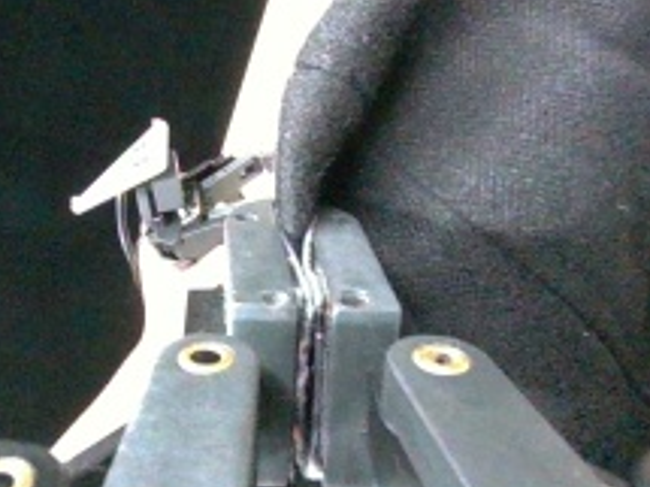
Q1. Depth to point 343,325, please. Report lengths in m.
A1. 0.083 metres

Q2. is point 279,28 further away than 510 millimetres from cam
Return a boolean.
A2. true

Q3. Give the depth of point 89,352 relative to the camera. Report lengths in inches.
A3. 57.0 inches

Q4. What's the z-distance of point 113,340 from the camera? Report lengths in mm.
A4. 1468 millimetres

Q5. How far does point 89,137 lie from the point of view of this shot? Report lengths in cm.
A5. 129.0 centimetres

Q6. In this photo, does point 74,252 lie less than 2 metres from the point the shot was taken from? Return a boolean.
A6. true

